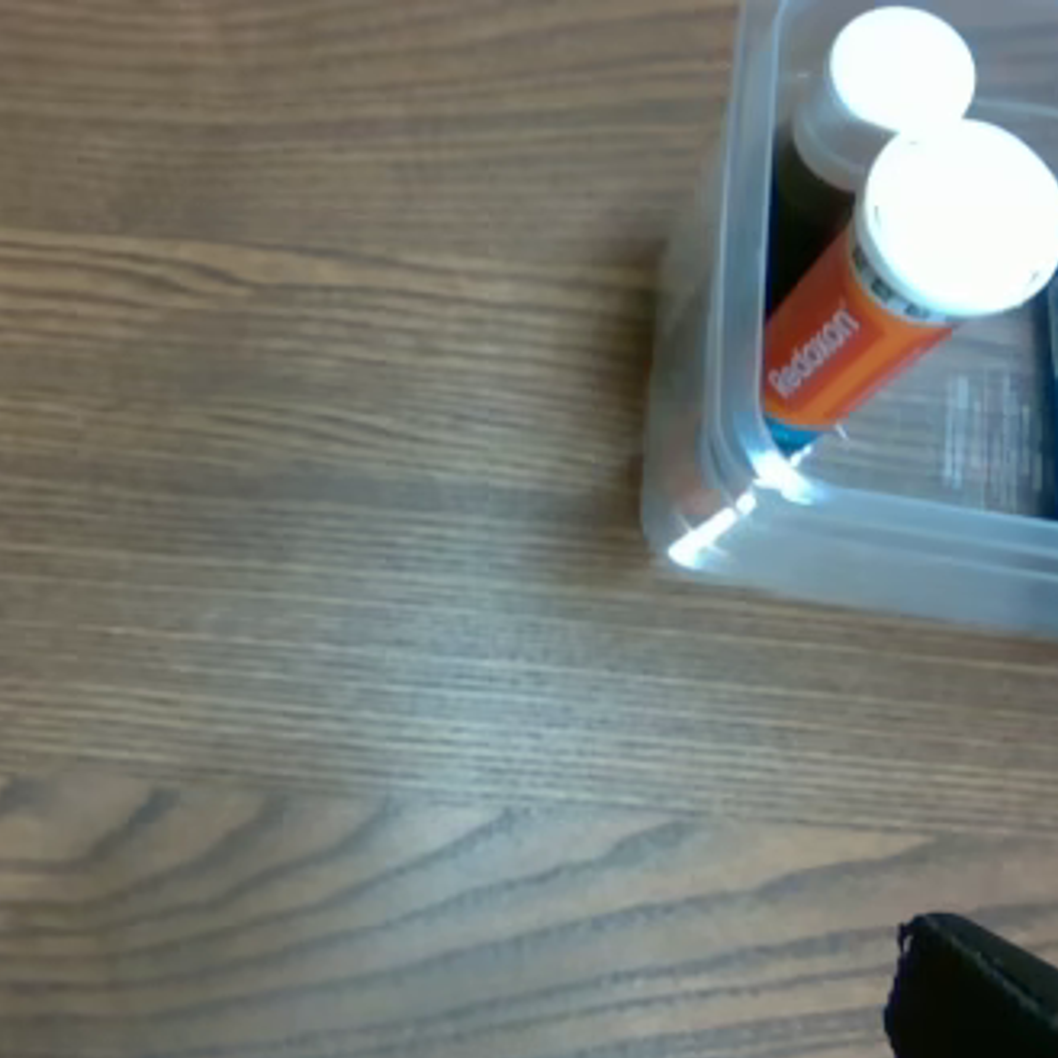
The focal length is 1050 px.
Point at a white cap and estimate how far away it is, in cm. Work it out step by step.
Location: (959, 207)
Opposite edges: (889, 146), (1034, 291)
Span in pixels = √((1034 − 889)² + (291 − 146)²) = 205 px
Real span ≈ 3.4 cm
Distance from the camera = focal length × real span / span in pixels = 1050 × 3.4 / 205 = 17.4 cm
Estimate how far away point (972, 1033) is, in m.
0.082
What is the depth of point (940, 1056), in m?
0.087
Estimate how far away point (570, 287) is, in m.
0.317
